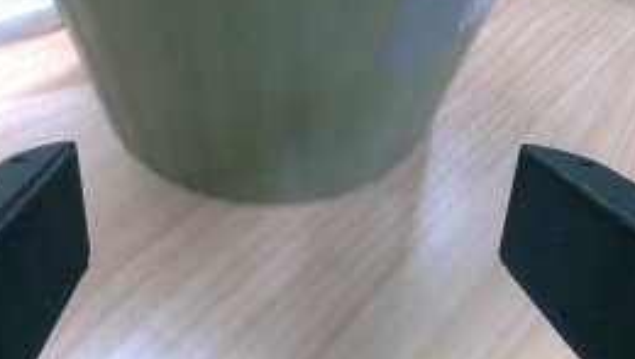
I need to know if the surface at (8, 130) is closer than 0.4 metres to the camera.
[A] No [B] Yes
B
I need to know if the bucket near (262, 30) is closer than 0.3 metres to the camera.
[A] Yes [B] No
A
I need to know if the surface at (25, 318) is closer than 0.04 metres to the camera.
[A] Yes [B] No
B
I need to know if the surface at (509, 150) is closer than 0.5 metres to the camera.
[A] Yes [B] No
A
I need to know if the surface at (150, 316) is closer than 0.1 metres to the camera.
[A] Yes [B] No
B
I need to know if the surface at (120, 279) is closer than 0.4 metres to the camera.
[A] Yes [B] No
A
